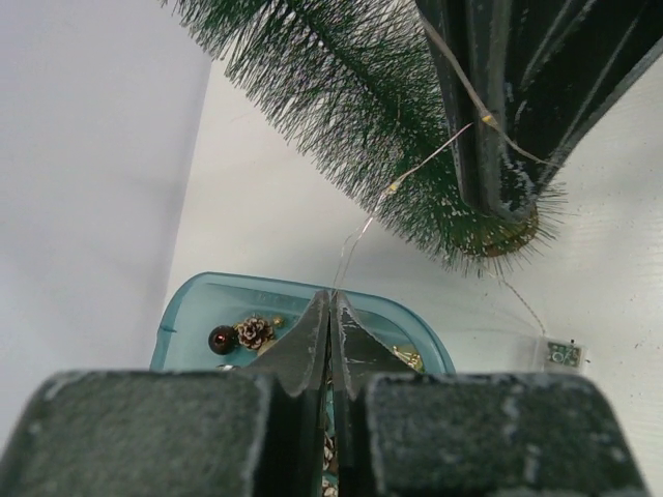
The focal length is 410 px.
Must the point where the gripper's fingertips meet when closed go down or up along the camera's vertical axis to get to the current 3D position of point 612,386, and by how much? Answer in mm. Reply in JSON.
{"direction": "down", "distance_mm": 79}

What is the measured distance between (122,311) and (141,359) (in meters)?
0.084

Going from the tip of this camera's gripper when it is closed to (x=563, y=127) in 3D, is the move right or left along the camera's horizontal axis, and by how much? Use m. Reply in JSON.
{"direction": "right", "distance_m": 0.061}

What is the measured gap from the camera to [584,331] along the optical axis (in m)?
0.304

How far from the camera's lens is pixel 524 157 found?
10.9 centimetres

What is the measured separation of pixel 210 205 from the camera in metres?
0.642

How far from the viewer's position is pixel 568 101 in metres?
0.101

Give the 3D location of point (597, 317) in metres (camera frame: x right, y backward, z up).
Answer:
(0.197, -0.301, -0.050)

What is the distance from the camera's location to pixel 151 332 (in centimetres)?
65.0

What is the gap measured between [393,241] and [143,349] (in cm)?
45.4

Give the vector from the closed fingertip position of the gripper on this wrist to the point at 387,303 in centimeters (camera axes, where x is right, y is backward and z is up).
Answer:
(4.3, -16.7, -2.3)

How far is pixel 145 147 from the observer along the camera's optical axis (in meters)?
0.663

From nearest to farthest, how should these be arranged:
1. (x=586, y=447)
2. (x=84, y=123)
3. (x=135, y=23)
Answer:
(x=586, y=447), (x=84, y=123), (x=135, y=23)

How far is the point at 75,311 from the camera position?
56.2 centimetres

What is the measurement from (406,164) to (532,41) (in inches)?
6.00

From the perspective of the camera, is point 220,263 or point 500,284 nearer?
point 500,284

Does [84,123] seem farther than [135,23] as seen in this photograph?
No

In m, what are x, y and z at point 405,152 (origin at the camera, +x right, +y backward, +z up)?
(0.042, -0.243, 0.059)

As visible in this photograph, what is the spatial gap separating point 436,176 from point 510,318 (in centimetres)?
16.1

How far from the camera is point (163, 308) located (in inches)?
26.35

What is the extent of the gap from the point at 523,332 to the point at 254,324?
0.935 ft

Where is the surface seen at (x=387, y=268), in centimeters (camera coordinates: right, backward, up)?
(5.5, -42.0, -1.8)

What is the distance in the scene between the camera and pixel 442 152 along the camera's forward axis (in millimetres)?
237

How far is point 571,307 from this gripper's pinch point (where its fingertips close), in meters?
0.249

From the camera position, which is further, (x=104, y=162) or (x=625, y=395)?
(x=104, y=162)

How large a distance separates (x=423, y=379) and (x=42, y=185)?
655 millimetres

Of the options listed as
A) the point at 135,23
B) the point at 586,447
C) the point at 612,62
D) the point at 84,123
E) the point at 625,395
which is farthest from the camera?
the point at 135,23
